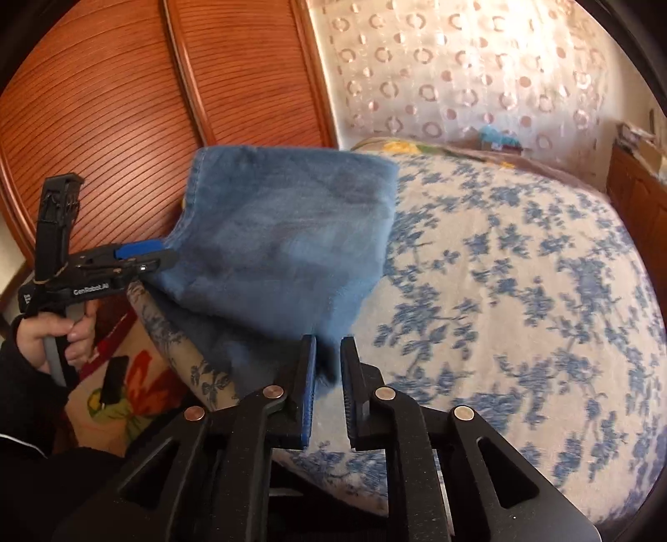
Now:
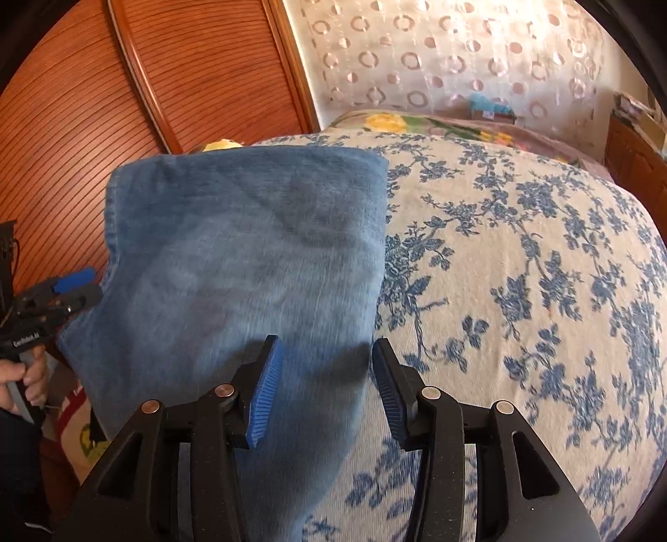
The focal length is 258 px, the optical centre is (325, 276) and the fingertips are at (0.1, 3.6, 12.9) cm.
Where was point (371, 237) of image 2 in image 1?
[387, 202]
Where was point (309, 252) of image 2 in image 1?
[350, 205]
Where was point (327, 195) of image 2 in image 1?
[362, 179]
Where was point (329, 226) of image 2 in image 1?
[363, 193]
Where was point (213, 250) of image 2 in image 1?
[284, 206]
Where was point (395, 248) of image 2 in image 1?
[400, 218]
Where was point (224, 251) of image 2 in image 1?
[292, 206]
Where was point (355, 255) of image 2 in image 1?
[378, 207]
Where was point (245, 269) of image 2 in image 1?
[310, 214]
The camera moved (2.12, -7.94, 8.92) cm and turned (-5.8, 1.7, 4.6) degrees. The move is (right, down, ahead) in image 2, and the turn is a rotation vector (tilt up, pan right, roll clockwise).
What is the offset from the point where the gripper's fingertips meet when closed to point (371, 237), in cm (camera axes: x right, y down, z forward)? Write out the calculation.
Same point in image 1: (387, 202)
Lens distortion: too large to triangulate
Depth ≈ 14.5 cm
Right of the camera = (x - centre x) * depth / focal length = (371 - 325) * 14.5 / 258 = 2.6 cm
Down from the camera = (y - centre y) * depth / focal length = (237 - 276) * 14.5 / 258 = -2.2 cm
From the fingertips = (right, down, depth) - fingertips = (2.6, -2.2, 14.5) - (0.1, 3.6, 12.9) = (2.5, -5.8, 1.6) cm
Between the fingers? no
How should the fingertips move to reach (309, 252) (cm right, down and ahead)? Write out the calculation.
Same point in image 1: (350, 205)
Lens distortion: small
Without the rotation = (350, 205) rotated by (5.8, -1.7, -4.6) degrees = (336, 175)
Shift in y = 175 - 252 = -77 px
Pixels from centre = 175 - 276 = -101 px
Depth = (focal length * move down - pixels from centre * move ahead) / shift = (258 * (-7.94) - (-101) * 8.92) / (-77) = (-2048.52 - (-900.92)) / (-77) = -1147.6 / (-77) = 14.9 cm
Right of the camera = (x - centre x) * depth / focal length = (309 - 325) * 14.9 / 258 = -0.9 cm
Down from the camera = (y - centre y) * depth / focal length = (252 - 276) * 14.9 / 258 = -1.4 cm
From the fingertips = (right, down, depth) - fingertips = (-0.9, -1.4, 14.9) - (0.1, 3.6, 12.9) = (-1.0, -5.0, 2.0) cm
Between the fingers? no
